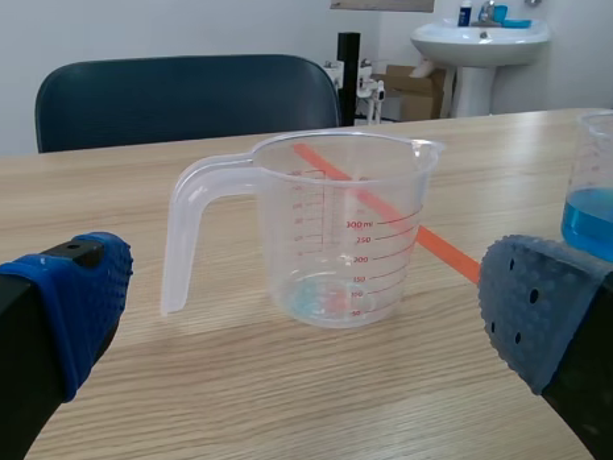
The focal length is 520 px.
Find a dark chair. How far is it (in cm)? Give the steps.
Location: (187, 98)
Edge pixels: (35, 109), (336, 84)
Size in pixels = √((336 − 35)² + (109 − 84)²) = 302 px
Physical size ≈ 43.4 cm
Distance = focal length × physical size / size in pixels = 520 × 43.4 / 302 = 74.7 cm
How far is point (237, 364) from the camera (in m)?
0.247
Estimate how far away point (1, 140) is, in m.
1.691
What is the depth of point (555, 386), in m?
0.092
